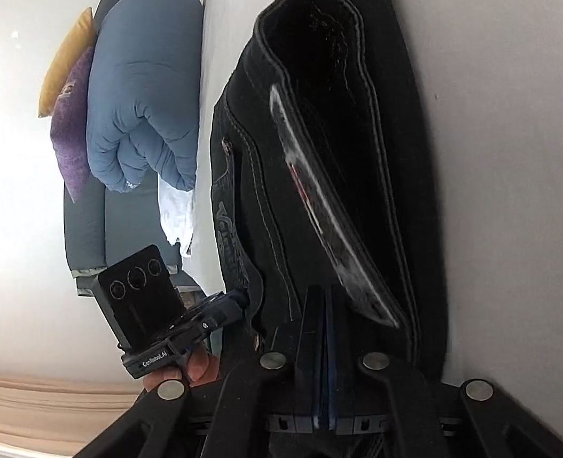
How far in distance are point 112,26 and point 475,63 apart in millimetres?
1292

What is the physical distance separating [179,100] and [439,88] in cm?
89.0

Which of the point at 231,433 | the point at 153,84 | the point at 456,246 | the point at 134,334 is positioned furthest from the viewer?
the point at 153,84

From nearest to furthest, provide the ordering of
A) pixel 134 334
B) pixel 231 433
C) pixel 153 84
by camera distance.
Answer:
1. pixel 231 433
2. pixel 134 334
3. pixel 153 84

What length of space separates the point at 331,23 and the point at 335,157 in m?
0.054

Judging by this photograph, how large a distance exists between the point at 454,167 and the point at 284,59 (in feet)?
0.257

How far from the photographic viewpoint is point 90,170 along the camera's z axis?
115.8 cm

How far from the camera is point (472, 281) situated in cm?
8.1

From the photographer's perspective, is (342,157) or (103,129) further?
(103,129)

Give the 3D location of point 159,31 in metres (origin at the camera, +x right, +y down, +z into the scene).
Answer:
(-0.414, -0.615, 0.866)

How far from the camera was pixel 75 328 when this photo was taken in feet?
6.292

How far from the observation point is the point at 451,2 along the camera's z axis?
0.245 feet

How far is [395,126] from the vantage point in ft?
0.330

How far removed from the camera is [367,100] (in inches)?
4.08

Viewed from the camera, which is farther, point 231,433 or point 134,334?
point 134,334

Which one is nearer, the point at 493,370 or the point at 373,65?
the point at 493,370

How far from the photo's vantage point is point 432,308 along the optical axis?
0.098 meters

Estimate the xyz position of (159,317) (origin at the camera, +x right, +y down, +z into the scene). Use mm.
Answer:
(-122, 87, 302)

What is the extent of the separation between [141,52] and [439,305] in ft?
3.413

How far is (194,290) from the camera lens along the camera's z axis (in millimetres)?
1979

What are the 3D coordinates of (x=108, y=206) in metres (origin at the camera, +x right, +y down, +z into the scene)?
(-1.022, -0.121, 1.731)

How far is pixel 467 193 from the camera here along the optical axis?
0.267 feet

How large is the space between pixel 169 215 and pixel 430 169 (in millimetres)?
1461
